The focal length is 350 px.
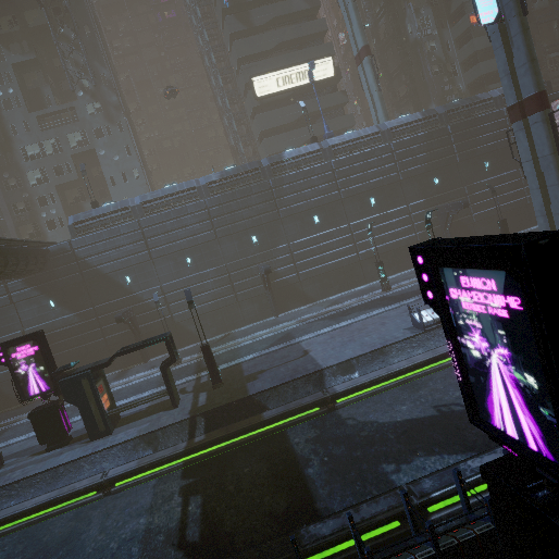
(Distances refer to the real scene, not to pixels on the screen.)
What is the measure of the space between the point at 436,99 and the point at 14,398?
186 feet

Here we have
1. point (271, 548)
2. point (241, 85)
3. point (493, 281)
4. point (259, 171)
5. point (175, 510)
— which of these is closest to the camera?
point (493, 281)

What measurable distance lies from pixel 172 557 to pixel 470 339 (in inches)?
415

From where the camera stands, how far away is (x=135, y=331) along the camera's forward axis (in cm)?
2889

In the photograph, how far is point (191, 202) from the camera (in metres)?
30.2

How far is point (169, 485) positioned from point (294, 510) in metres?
5.70

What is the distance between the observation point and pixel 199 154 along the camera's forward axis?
217ft

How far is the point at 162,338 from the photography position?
17640 mm

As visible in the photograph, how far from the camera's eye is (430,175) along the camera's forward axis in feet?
112

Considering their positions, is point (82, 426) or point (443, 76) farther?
point (443, 76)

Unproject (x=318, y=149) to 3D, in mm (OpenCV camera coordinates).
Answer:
(3461, -12073, 32178)

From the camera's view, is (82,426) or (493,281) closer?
(493,281)

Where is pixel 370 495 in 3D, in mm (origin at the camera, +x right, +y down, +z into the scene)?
(2610, 6305, 10653)

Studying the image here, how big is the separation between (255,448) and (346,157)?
26364 millimetres

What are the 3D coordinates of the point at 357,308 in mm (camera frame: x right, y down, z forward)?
(5665, 2089, 26467)

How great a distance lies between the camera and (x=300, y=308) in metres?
32.0

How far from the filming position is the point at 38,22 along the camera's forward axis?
3870 centimetres

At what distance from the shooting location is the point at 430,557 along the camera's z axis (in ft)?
21.7

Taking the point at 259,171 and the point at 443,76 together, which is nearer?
the point at 259,171

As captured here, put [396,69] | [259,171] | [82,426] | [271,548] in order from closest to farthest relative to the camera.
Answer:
[271,548], [82,426], [259,171], [396,69]

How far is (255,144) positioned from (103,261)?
28.2 metres

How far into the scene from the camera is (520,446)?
17.7ft

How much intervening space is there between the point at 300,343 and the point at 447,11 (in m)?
49.9
